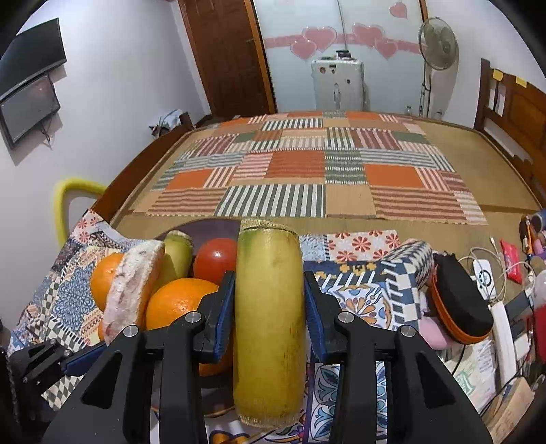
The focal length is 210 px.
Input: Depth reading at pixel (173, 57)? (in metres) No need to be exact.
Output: 1.61
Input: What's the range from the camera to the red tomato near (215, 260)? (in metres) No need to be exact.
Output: 0.15
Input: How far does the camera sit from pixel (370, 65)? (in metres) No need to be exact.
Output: 1.22
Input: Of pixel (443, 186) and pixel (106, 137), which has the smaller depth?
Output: pixel (443, 186)
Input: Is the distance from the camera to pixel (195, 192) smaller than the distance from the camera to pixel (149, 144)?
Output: yes
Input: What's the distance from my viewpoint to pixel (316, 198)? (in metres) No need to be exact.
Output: 0.52
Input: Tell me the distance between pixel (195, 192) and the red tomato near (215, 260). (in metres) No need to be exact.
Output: 0.56
